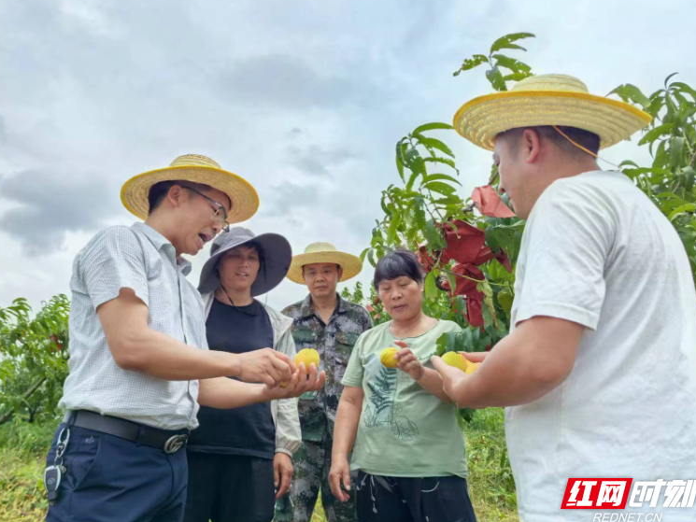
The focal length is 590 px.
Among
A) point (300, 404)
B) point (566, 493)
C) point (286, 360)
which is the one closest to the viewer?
point (566, 493)

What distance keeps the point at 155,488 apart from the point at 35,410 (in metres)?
7.27

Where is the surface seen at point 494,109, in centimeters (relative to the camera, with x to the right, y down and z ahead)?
(37, -39, 151)

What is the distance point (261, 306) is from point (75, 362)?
1.30m

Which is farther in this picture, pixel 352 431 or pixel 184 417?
pixel 352 431

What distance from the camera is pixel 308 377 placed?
7.25 feet

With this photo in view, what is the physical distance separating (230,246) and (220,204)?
2.00 feet

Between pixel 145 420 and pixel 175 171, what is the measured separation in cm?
93

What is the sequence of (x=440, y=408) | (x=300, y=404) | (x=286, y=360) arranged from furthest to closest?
(x=300, y=404) > (x=440, y=408) > (x=286, y=360)

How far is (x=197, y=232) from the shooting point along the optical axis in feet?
6.82

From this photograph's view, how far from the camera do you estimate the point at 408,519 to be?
226 cm

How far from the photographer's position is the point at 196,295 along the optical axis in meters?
2.13

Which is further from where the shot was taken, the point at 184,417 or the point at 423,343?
the point at 423,343

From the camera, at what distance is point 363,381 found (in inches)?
99.0

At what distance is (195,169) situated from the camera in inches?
86.5

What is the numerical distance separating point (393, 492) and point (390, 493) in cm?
1

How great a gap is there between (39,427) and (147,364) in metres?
7.27

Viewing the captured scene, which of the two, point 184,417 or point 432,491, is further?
point 432,491

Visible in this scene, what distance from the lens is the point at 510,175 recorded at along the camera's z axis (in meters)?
1.42

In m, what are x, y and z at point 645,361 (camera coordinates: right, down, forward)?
(0.57, 0.20, 1.14)

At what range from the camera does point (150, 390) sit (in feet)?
5.46

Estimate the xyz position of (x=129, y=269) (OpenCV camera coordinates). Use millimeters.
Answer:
(-618, 24, 1676)

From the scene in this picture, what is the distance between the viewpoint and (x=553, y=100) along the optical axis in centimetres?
145
